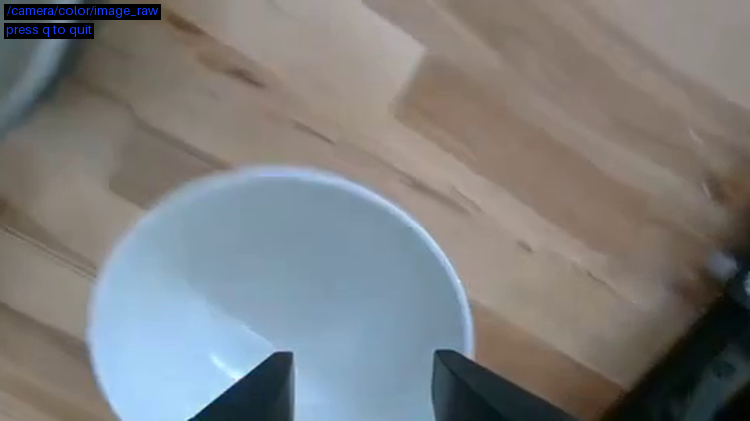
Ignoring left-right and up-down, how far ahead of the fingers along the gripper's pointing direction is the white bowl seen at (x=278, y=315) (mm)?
139

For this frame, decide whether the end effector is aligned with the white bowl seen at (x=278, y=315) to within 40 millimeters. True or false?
false

